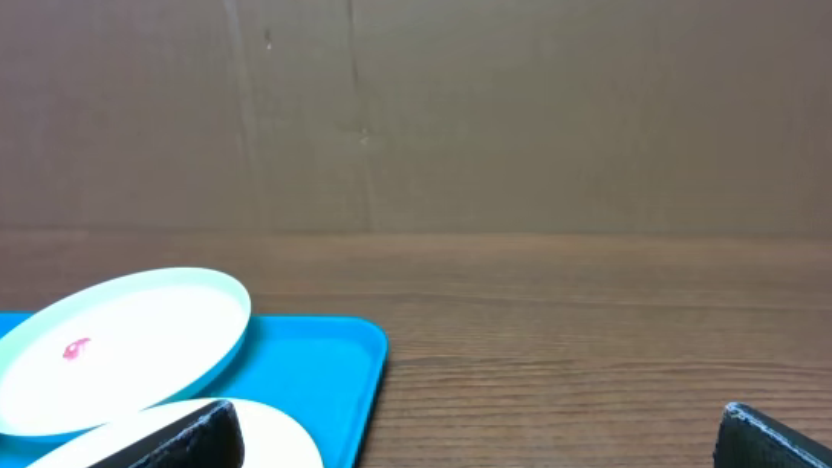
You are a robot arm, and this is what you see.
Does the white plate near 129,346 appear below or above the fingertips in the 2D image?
The white plate near 129,346 appears above the fingertips in the 2D image.

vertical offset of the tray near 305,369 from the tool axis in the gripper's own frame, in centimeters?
It's 17.8cm down in the gripper's frame.

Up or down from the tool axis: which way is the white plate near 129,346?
Go down.

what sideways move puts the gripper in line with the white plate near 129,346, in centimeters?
28.8cm left or so.

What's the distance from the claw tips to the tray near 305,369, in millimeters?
Around 331mm, I'd say.

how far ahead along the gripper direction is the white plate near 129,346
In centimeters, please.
About 26.1cm along the axis.

